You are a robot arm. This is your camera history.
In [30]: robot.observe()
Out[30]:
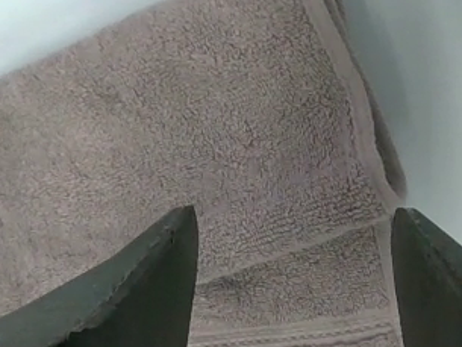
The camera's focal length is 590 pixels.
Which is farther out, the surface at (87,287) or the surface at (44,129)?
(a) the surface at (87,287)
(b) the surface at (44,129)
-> b
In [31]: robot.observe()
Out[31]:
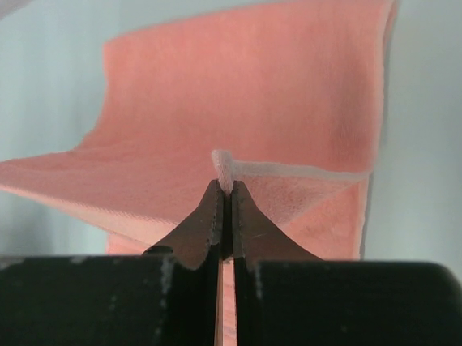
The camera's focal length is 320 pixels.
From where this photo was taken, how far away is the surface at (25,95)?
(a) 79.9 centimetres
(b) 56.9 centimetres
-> b
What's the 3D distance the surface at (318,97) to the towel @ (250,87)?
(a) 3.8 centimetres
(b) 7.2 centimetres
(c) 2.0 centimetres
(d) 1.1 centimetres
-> b
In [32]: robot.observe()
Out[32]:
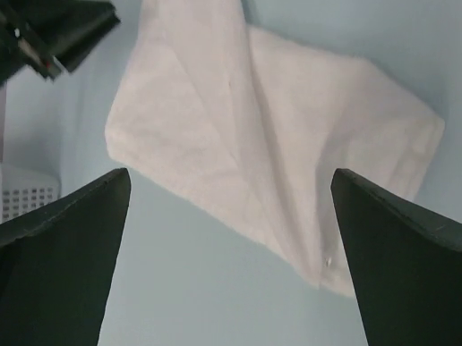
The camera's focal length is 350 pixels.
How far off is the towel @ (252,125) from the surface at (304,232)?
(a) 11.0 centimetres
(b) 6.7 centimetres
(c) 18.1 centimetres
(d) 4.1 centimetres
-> a
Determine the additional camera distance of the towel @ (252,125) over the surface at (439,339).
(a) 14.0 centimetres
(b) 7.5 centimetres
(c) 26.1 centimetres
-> c
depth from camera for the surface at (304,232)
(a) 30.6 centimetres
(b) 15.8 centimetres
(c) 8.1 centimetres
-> a
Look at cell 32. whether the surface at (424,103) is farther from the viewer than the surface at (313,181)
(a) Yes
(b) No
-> b
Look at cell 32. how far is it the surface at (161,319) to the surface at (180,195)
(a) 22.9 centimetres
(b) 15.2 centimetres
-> b
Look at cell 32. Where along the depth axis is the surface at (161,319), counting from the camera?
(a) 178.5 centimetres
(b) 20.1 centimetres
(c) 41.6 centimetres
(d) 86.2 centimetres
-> c
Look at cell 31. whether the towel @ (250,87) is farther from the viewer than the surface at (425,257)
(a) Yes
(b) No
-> a
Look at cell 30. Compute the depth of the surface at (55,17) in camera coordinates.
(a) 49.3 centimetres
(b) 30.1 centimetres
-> b
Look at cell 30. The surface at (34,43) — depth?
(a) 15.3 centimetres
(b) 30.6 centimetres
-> b
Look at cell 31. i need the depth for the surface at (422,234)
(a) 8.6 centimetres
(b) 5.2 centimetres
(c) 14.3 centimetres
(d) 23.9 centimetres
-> d
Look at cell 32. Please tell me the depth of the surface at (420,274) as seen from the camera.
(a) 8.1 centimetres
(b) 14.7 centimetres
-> a
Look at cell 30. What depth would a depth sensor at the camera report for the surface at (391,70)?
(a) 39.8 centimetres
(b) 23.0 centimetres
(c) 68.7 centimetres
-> b
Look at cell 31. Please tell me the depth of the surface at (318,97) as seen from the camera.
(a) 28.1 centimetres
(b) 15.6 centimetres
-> a
